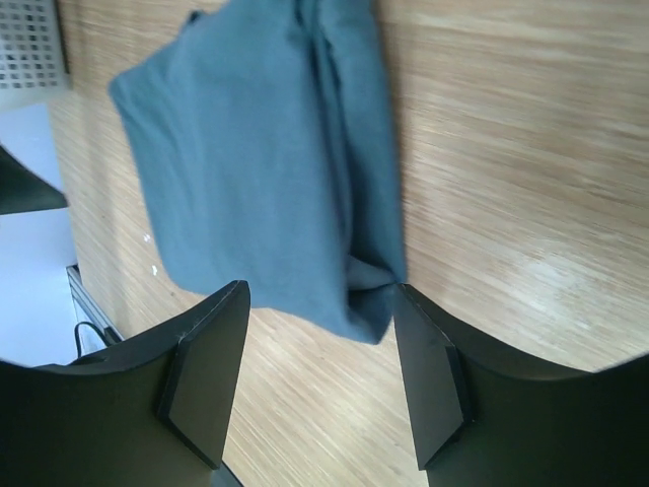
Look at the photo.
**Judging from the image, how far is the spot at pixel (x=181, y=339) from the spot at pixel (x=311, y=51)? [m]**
0.159 metres

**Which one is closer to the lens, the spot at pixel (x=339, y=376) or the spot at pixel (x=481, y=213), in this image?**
the spot at pixel (x=481, y=213)

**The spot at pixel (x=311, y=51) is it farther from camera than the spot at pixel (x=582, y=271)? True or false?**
true

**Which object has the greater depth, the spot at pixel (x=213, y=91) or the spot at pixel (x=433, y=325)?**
the spot at pixel (x=213, y=91)

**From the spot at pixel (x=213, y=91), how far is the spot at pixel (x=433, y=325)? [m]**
0.198 metres

